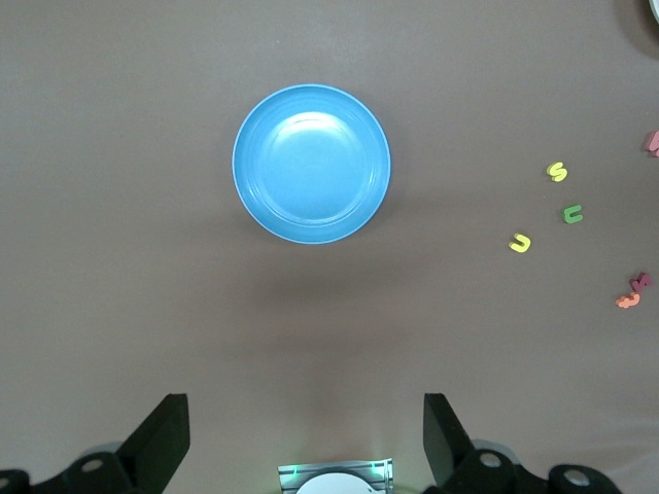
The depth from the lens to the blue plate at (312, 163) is 515 mm.
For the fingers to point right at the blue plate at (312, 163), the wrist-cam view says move up.
